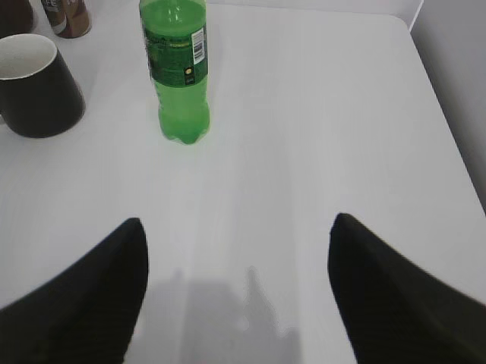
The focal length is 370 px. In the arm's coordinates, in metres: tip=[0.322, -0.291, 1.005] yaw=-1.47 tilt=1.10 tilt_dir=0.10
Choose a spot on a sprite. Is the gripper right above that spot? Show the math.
Sprite: pixel (176, 72)
Going straight down, the gripper lands: below the image
Error right in the image: about -0.055 m
Error up in the image: about 0.239 m
Image right, in the arm's axes = (cos(yaw), sin(yaw)) = (cos(-1.47), sin(-1.47)) = (0.101, -0.995)
Image up, in the arm's axes = (-sin(yaw), cos(yaw)) = (0.995, 0.101)
Move = error right * image right + error up * image up = -0.055 * (0.101, -0.995) + 0.239 * (0.995, 0.101) = (0.232, 0.079) m
New position = tip + move = (0.322, -0.291) + (0.232, 0.079) = (0.554, -0.212) m
Length of the move = sqrt(0.232^2 + 0.079^2) = 0.245 m
Lined up (within 0.02 m)? 0.245 >= 0.02, so no
